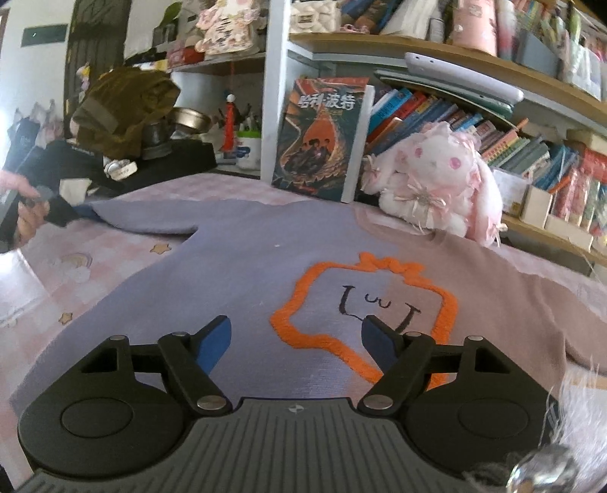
1. Of the spot at (202, 40) and the spot at (255, 347), which is a longer way from the camera? Format: JSON
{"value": "spot at (202, 40)"}
2. Is the camera more than 700 millimeters away from the spot at (70, 226)? Format: JSON
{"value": false}
3. Distance of the spot at (229, 46) from the lens? Answer in mm. No need to be exact. Format: JSON
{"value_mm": 504}
